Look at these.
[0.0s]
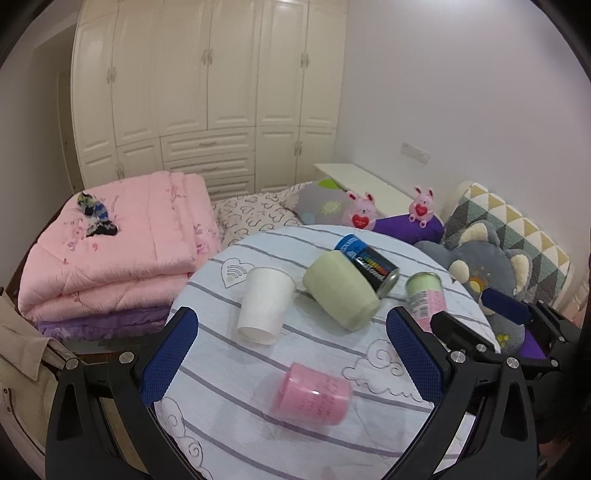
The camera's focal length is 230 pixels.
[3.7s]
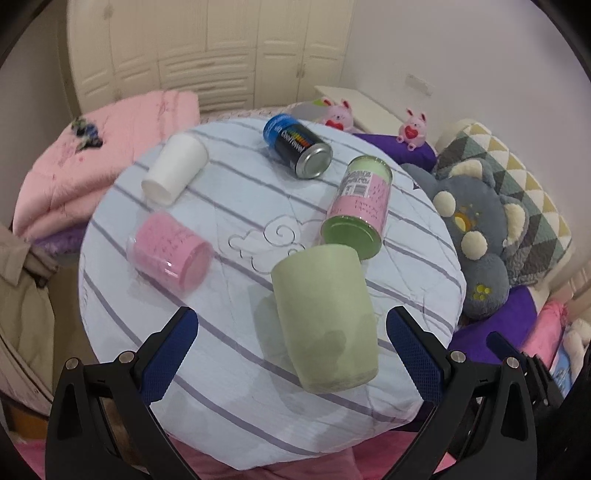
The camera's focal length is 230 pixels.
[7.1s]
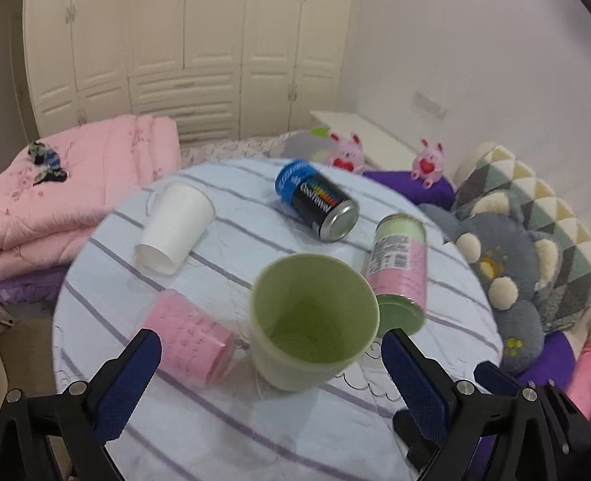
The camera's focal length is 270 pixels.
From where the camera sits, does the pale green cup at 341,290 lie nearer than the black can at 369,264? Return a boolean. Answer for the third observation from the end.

True

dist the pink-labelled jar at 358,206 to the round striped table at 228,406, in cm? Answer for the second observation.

21.7

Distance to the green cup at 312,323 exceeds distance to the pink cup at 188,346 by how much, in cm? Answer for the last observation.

5.3

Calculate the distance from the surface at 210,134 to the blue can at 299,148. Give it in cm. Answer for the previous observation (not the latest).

20.4

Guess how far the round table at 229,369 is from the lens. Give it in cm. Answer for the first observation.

24.4

